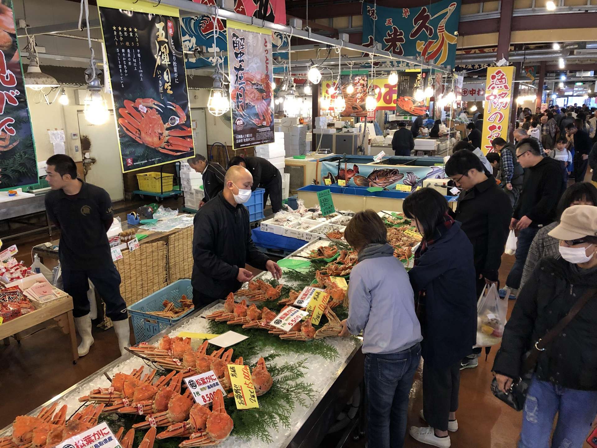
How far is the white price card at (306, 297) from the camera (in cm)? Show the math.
Opposite edges: (293, 304), (323, 289)
Physical span ≈ 24.3 cm
Span in pixels = √((323 − 293)² + (304 − 289)²) = 34 px
Focal length ≈ 430 px
Distance = focal length × physical span / span in pixels = 430 × 24.3 / 34 = 307.3 cm
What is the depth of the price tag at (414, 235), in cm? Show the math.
Opposite edges: (404, 230), (421, 238)
Physical span ≈ 22.2 cm
Span in pixels = √((421 − 404)² + (238 − 230)²) = 19 px
Distance = focal length × physical span / span in pixels = 430 × 22.2 / 19 = 502.4 cm
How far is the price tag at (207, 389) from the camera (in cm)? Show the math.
Opposite edges: (196, 374), (211, 401)
Physical span ≈ 15.3 cm
Span in pixels = √((211 − 196)² + (401 − 374)²) = 31 px
Distance = focal length × physical span / span in pixels = 430 × 15.3 / 31 = 212.2 cm
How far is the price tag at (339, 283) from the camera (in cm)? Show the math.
Opposite edges: (329, 276), (347, 288)
Physical span ≈ 17.5 cm
Span in pixels = √((347 − 329)² + (288 − 276)²) = 22 px
Distance = focal length × physical span / span in pixels = 430 × 17.5 / 22 = 342.0 cm
